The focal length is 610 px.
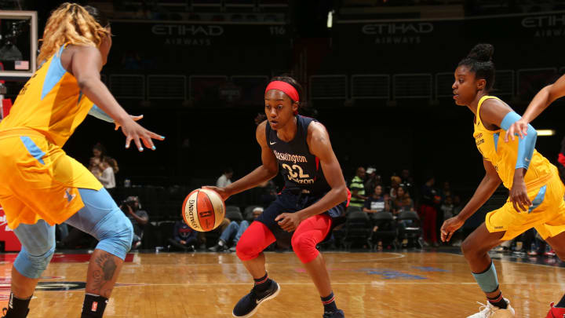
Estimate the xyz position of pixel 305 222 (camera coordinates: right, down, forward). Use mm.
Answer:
(166, 454, 4391)

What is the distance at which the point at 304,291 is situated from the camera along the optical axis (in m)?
6.39

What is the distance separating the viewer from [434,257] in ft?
37.0

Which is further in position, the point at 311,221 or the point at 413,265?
the point at 413,265

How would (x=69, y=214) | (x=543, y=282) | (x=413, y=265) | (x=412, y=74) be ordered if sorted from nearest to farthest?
1. (x=69, y=214)
2. (x=543, y=282)
3. (x=413, y=265)
4. (x=412, y=74)

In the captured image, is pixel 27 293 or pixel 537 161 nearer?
pixel 27 293

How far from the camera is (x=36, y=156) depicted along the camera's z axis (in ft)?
9.71

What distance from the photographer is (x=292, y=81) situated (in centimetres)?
445

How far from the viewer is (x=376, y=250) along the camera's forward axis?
13438mm

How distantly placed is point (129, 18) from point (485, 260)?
17069mm

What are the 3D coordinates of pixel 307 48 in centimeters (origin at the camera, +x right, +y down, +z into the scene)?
(74, -329, 1827)

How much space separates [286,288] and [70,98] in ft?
13.5

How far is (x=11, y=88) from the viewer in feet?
57.6

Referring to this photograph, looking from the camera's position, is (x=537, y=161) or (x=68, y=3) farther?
(x=537, y=161)

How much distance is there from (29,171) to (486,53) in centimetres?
314

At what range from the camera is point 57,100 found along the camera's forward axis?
3072 millimetres

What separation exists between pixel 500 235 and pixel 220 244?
29.8ft

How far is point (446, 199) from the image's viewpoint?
52.4 feet

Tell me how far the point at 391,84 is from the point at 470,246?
15499 mm

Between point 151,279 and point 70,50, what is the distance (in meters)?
5.00

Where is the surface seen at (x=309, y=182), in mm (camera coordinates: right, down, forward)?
(198, 172, 4492)

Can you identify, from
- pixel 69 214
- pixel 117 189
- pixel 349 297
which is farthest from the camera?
pixel 117 189

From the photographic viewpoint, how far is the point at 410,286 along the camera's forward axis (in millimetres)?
6809
